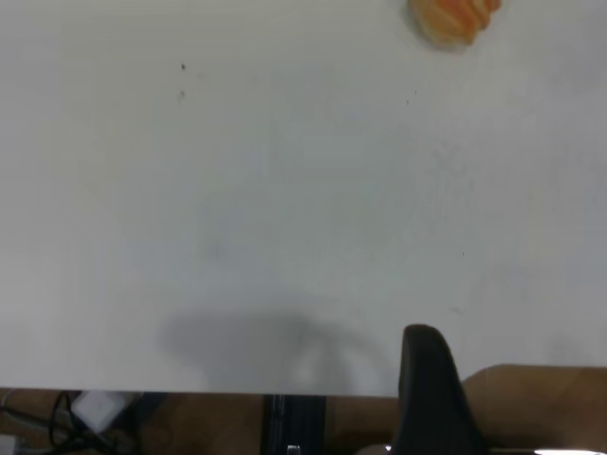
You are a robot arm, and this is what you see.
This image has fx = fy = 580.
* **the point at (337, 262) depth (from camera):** 42 centimeters
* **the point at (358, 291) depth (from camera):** 41 centimeters
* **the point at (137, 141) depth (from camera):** 42 centimeters
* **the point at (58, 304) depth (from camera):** 40 centimeters
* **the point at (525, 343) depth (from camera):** 42 centimeters
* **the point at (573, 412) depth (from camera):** 118 centimeters
